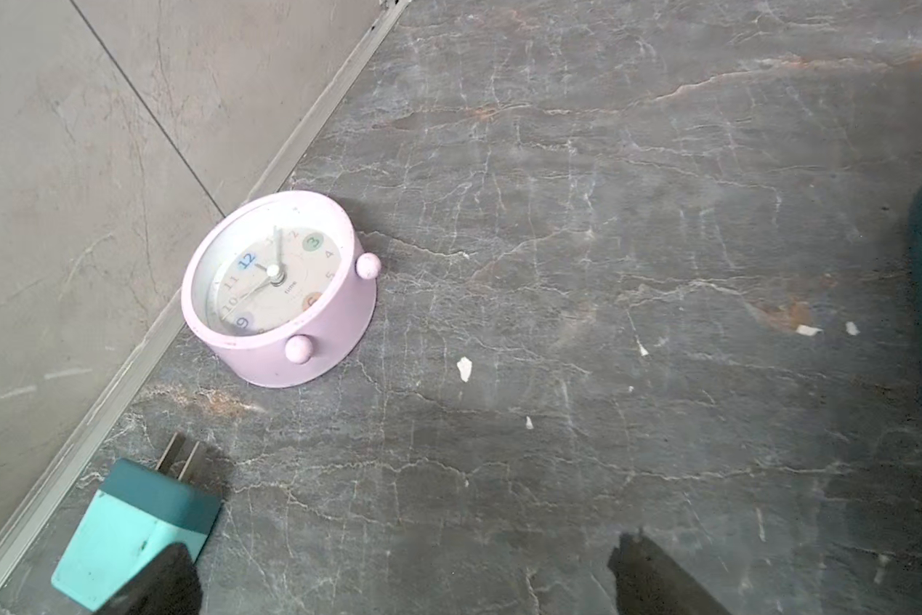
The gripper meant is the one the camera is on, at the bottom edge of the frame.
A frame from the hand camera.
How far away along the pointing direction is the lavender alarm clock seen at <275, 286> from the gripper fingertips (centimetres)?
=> 14.7 centimeters
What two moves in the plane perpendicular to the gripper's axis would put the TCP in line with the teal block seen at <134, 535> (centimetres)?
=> 10.0 centimeters left and 6.4 centimeters down
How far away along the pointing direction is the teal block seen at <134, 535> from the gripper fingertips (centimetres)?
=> 6.1 centimeters
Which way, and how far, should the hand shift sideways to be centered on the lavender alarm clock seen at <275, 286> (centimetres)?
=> 6.2 centimeters left
